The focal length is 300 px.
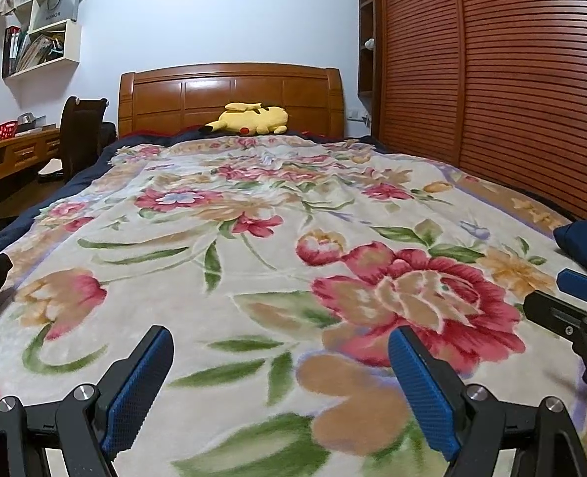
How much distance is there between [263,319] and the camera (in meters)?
0.265

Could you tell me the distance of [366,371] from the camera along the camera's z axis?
0.684 feet

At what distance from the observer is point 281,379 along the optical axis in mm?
199

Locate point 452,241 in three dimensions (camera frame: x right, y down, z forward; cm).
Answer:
(26.8, 0.4, 46.3)

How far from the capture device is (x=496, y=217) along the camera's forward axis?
0.574 meters

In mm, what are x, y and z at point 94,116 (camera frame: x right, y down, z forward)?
(-928, -586, 1126)

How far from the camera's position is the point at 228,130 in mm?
1539

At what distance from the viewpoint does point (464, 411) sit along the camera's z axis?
2.43 inches

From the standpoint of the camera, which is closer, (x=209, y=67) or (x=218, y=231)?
(x=218, y=231)

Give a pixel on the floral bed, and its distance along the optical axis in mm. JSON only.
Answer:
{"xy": [287, 235], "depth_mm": 458}

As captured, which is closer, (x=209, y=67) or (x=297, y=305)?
(x=297, y=305)

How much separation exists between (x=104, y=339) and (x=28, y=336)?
0.091 m

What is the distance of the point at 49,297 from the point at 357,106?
2.125m

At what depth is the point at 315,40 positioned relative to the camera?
175.1 centimetres

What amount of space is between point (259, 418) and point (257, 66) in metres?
1.963

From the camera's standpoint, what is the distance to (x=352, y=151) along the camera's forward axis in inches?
54.00

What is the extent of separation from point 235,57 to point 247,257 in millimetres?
1781

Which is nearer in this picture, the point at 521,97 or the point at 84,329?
the point at 84,329
